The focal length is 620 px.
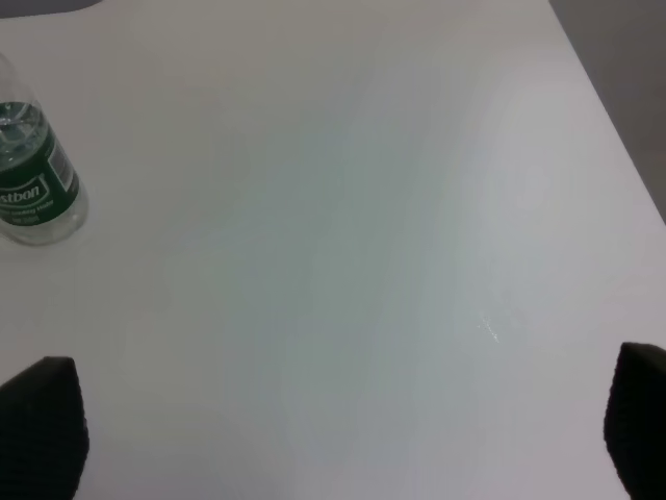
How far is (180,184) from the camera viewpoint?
17.95 inches

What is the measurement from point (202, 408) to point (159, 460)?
0.04m

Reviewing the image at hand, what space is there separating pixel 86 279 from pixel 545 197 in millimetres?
321

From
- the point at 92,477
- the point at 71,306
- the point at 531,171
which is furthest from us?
the point at 531,171

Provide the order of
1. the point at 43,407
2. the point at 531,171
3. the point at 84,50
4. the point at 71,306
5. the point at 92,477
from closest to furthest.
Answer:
the point at 43,407 → the point at 92,477 → the point at 71,306 → the point at 531,171 → the point at 84,50

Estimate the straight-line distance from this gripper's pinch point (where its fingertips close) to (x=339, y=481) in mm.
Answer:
234

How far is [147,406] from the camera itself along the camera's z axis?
0.36 m

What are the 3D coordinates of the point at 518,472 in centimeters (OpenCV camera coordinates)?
(10.1, 11.7, 33.9)

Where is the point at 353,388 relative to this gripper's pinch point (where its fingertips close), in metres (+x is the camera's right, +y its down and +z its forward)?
(0.009, 0.048, 0.247)

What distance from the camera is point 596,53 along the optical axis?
2.329ft

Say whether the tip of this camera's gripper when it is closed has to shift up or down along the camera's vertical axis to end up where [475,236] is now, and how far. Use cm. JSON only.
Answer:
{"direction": "up", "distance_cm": 4.2}

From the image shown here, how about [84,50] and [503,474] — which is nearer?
[503,474]

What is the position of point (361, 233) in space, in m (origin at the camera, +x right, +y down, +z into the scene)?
(0.022, -0.014, 0.435)

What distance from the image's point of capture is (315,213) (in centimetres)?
44.5

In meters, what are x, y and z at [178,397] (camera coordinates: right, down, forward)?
(-0.088, 0.082, 0.363)

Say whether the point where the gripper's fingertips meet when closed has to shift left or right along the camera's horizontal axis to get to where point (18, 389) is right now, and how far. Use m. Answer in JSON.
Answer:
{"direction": "left", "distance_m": 0.055}

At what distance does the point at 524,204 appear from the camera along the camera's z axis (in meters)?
0.45

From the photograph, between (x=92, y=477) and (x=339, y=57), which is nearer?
(x=92, y=477)

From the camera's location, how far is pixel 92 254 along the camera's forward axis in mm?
418

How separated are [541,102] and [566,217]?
12.1cm

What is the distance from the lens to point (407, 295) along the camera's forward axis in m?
0.41

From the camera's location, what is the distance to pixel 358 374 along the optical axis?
37.3cm

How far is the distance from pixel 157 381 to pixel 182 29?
340 mm

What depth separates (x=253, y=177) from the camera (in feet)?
1.52

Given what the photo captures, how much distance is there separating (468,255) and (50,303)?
0.27m

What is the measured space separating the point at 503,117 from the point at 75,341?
1.169 feet

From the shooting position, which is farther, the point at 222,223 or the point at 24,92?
the point at 222,223
